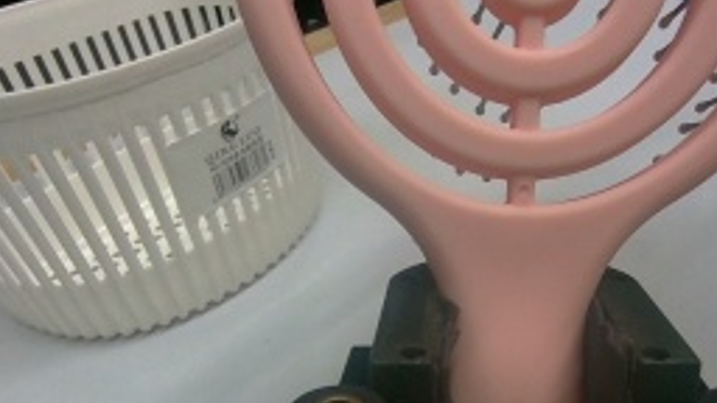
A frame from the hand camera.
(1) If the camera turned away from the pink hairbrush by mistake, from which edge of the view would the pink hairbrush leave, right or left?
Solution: right
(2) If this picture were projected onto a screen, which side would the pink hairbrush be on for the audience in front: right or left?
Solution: right
